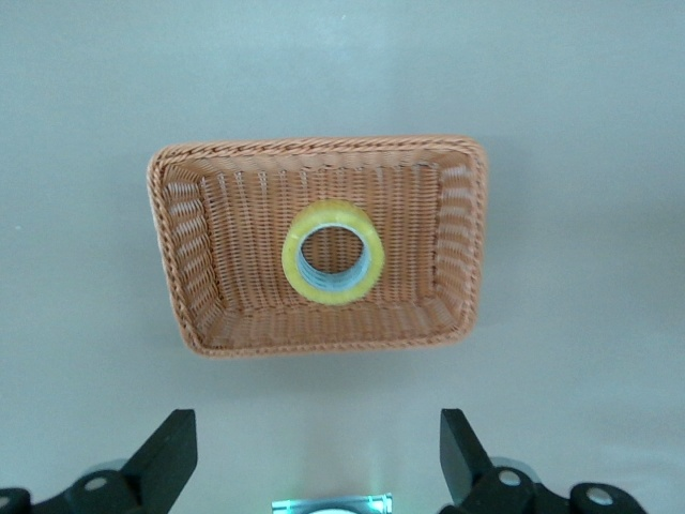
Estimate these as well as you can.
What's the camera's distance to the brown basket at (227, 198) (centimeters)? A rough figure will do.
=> Looks like 47 cm.
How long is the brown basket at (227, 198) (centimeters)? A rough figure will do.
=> About 34 cm, I think.
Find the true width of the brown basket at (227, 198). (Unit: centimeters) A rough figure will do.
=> About 24 cm.
